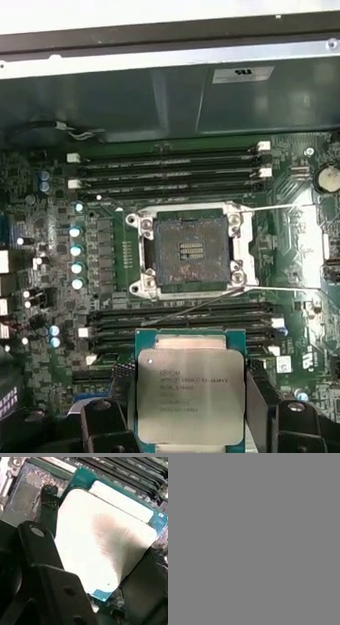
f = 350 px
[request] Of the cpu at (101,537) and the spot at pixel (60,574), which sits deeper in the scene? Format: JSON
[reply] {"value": "cpu at (101,537)"}
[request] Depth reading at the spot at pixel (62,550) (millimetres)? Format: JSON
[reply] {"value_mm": 147}
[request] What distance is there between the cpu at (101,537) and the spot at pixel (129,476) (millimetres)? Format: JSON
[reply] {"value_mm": 156}
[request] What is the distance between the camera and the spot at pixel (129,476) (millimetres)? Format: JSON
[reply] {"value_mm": 290}
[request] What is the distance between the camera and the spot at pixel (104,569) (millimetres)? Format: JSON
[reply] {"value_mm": 154}
